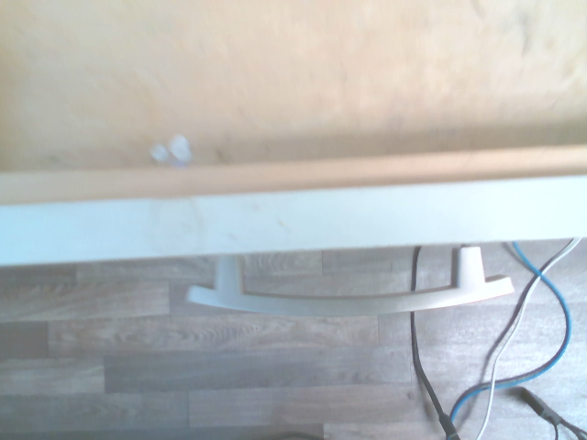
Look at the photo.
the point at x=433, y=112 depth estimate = 29 centimetres
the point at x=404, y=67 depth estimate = 29 centimetres
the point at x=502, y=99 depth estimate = 29 centimetres
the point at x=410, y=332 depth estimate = 97 centimetres
